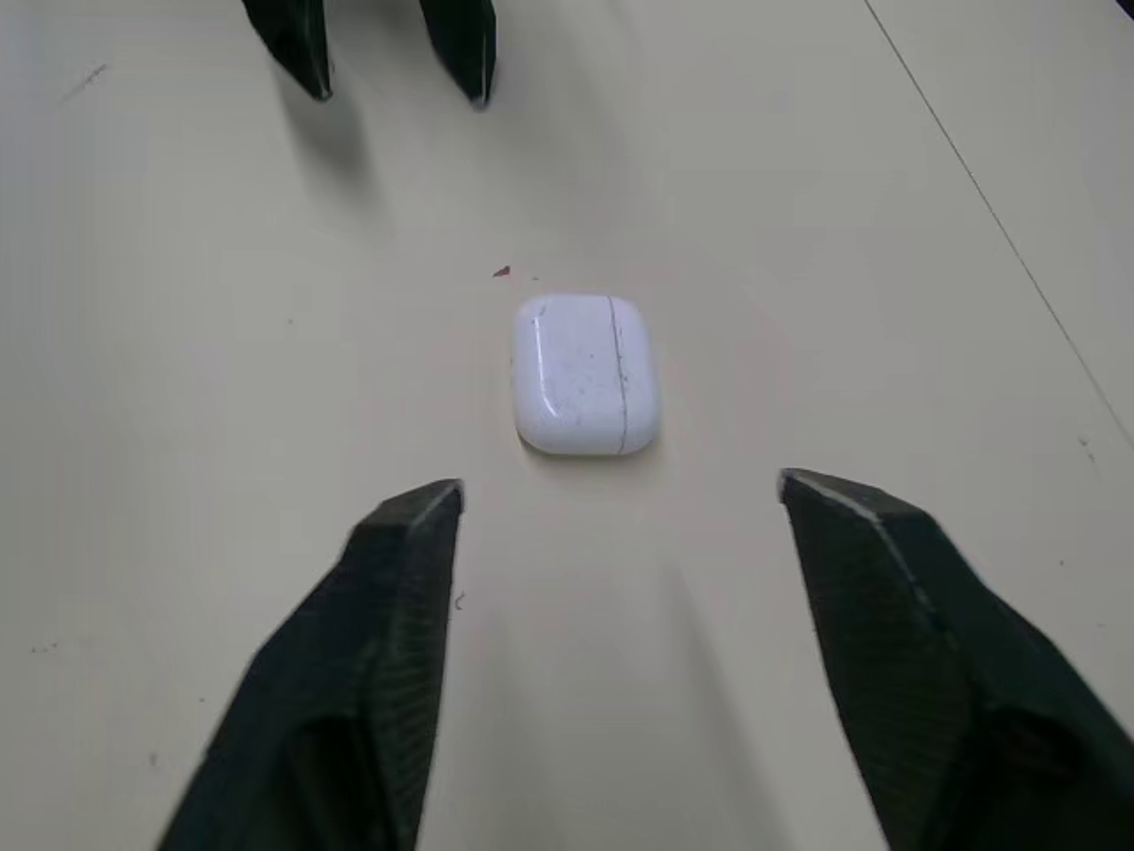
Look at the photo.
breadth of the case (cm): 4
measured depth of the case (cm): 21
